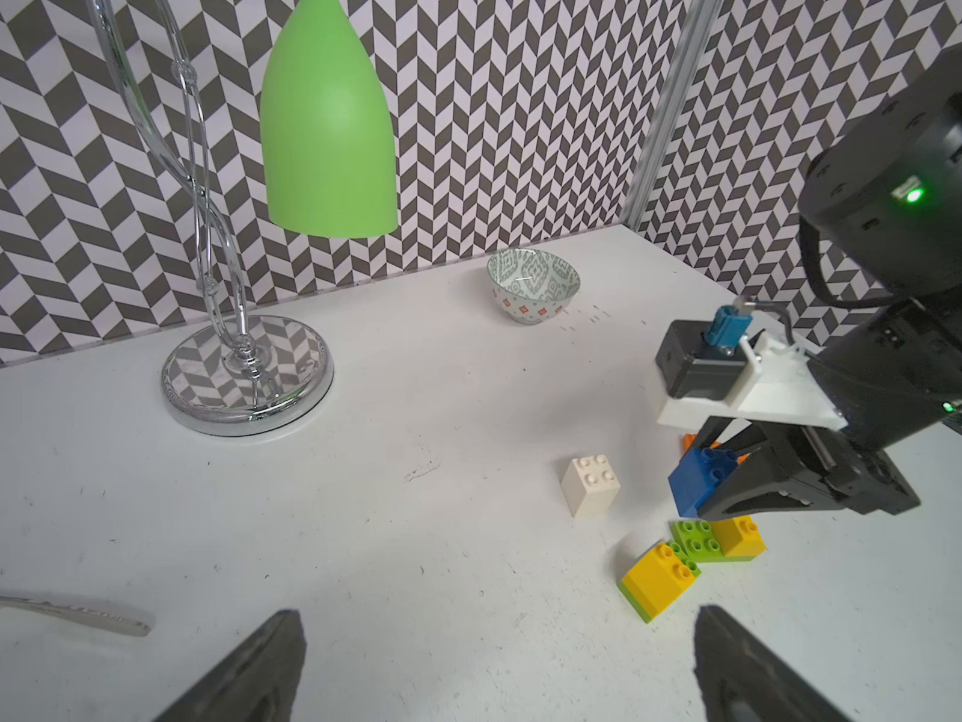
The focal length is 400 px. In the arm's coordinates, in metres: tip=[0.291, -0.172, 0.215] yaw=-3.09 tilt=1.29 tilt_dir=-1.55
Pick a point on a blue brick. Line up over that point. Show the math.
Blue brick: at (694, 482)
Where the gripper would land: below the picture
Offset right in the picture ≈ 0.172 m
Offset up in the picture ≈ 0.131 m
Picture right, in the arm's axes = (cos(yaw), sin(yaw)) = (cos(-3.09), sin(-3.09)) = (-0.999, -0.052)
Picture up, in the arm's axes = (-sin(yaw), cos(yaw)) = (0.052, -0.999)
Move = offset right × picture right + offset up × picture up = 0.172 × (-0.999, -0.052) + 0.131 × (0.052, -0.999) = (-0.165, -0.140) m
New position = tip + move = (0.291, -0.172) + (-0.165, -0.140) = (0.126, -0.312) m
Distance to move = √((-0.165)² + (-0.140)²) = 0.216 m
Lined up before moving (within 0.02 m)? 0.216 ≥ 0.02, so no
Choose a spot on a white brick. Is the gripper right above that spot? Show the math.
White brick: at (591, 485)
Where the gripper would land: below the picture
Offset right in the picture ≈ 0.113 m
Offset up in the picture ≈ 0.146 m
Picture right, in the arm's axes = (cos(yaw), sin(yaw)) = (cos(-3.09), sin(-3.09)) = (-0.999, -0.052)
Picture up, in the arm's axes = (-sin(yaw), cos(yaw)) = (0.052, -0.999)
Move = offset right × picture right + offset up × picture up = 0.113 × (-0.999, -0.052) + 0.146 × (0.052, -0.999) = (-0.105, -0.152) m
New position = tip + move = (0.291, -0.172) + (-0.105, -0.152) = (0.186, -0.324) m
Distance to move = √((-0.105)² + (-0.152)²) = 0.185 m
Lined up (within 0.02 m)? 0.185 ≥ 0.02, so no
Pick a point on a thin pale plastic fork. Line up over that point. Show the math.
Thin pale plastic fork: at (88, 617)
Where the gripper would land: below the picture
Offset right in the picture ≈ -0.211 m
Offset up in the picture ≈ 0.052 m
Picture right, in the arm's axes = (cos(yaw), sin(yaw)) = (cos(-3.09), sin(-3.09)) = (-0.999, -0.052)
Picture up, in the arm's axes = (-sin(yaw), cos(yaw)) = (0.052, -0.999)
Move = offset right × picture right + offset up × picture up = -0.211 × (-0.999, -0.052) + 0.052 × (0.052, -0.999) = (0.213, -0.041) m
New position = tip + move = (0.291, -0.172) + (0.213, -0.041) = (0.504, -0.213) m
Distance to move = √(0.213² + (-0.041)²) = 0.217 m
Lined up before moving (within 0.02 m)? 0.217 ≥ 0.02, so no
